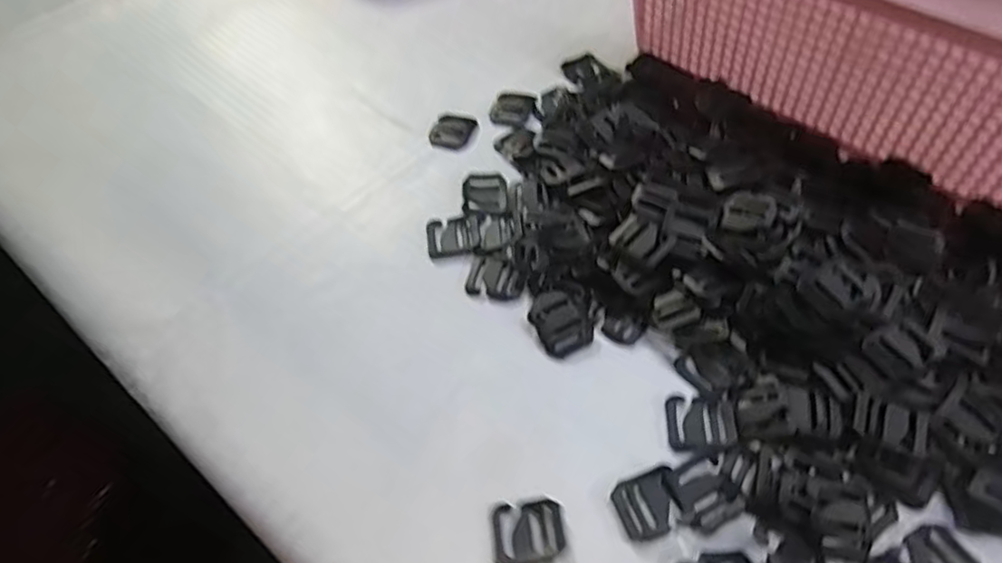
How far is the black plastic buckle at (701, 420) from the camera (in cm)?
33.7
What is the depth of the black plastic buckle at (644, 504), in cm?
31.3
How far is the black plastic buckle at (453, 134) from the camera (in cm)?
47.9
